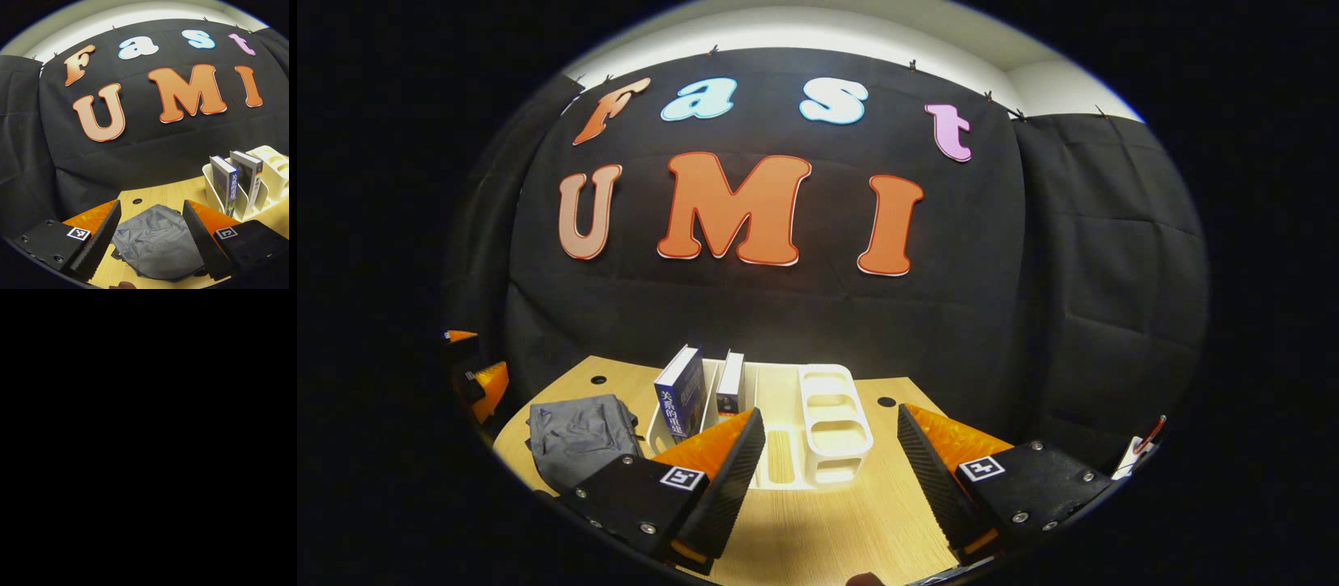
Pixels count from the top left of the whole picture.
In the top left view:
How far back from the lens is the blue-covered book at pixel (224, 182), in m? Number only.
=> 0.318
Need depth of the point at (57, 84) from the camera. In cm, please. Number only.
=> 62.7
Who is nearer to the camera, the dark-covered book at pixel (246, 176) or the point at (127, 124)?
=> dark-covered book at pixel (246, 176)
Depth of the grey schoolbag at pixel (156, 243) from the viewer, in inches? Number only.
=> 12.0
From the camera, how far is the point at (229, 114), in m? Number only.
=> 0.555
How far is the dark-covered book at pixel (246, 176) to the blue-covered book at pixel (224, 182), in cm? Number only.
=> 11.3
